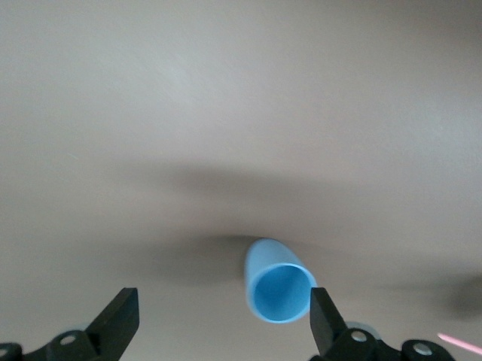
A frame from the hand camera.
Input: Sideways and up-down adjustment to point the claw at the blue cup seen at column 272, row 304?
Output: Right by 1.9 in and down by 4.5 in.
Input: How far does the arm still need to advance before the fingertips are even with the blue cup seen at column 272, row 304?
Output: About 8.1 in.
